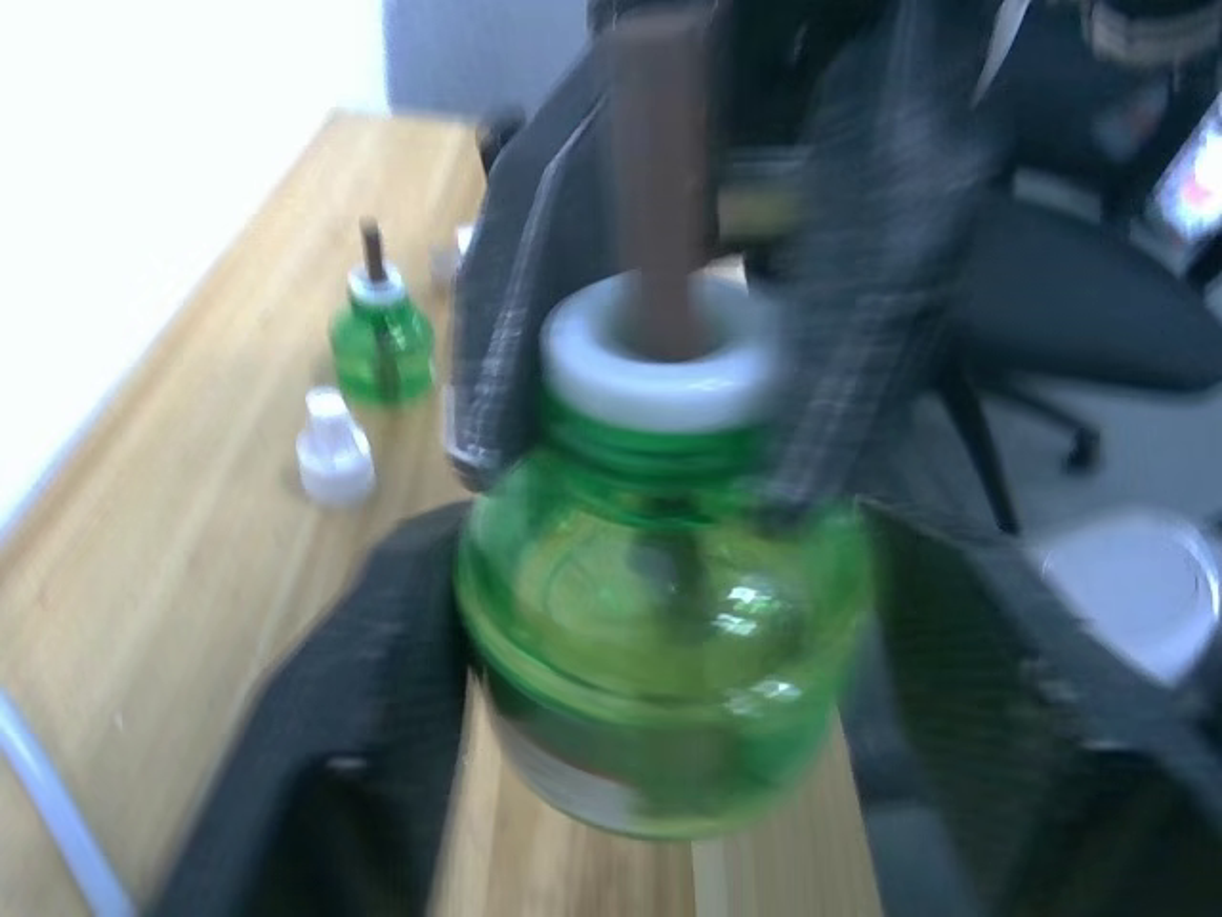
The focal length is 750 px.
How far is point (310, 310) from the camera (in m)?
0.41
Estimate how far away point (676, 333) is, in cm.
7.1
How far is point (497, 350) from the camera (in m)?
0.07
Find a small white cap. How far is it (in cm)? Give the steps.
Position in the image: (333, 451)
Opposite edges: (297, 450), (367, 441)
Size in pixels = √((367 − 297)² + (450 − 441)²) = 71 px
True size ≈ 2.9 cm
Distance = focal length × true size ÷ size in pixels = 750 × 2.9 ÷ 71 = 30.6 cm
